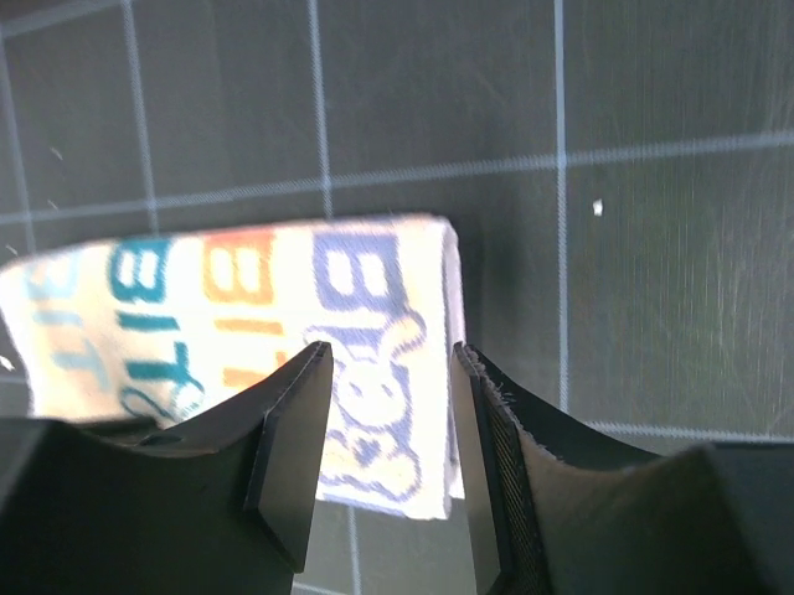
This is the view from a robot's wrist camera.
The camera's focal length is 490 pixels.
Q: Does aligning the hand with the towel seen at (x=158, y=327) involve moving right? Answer yes or no.
A: No.
Q: Distance from the jaw tips to the towel along the approach axis? Give it in centimeters. Just the number.
A: 6.3
